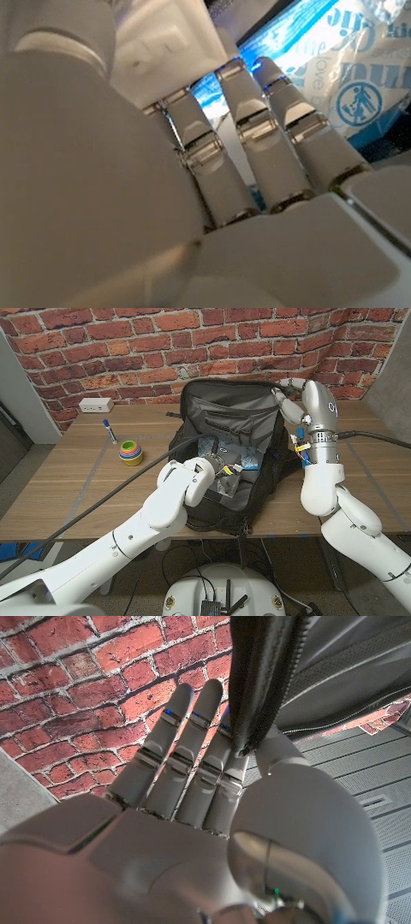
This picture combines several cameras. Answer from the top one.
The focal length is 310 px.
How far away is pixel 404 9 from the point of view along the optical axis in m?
0.177

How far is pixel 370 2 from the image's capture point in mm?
175

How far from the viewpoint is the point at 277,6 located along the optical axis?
0.174m

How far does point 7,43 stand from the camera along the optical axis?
13.0 cm

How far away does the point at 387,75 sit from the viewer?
0.199 meters

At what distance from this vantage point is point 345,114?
211 millimetres

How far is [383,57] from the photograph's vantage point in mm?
196

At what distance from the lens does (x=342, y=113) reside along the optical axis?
0.693 feet

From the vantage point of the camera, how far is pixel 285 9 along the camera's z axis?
0.172m
